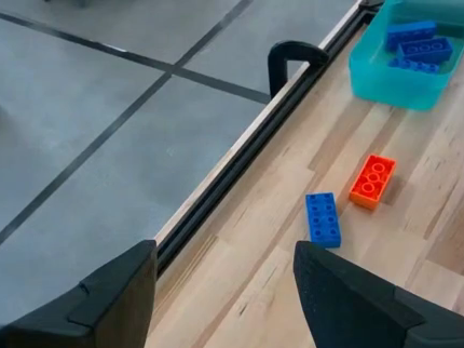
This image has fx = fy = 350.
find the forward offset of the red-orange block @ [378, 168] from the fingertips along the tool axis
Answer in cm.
30.5
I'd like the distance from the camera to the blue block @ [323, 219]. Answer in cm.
39.4
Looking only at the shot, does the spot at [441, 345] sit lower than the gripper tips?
yes
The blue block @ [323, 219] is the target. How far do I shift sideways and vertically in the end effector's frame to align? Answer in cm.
right 12.8, then down 10.2
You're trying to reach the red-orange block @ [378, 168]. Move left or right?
right
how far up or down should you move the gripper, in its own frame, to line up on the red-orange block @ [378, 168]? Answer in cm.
down 5.3
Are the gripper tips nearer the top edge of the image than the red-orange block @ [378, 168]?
no
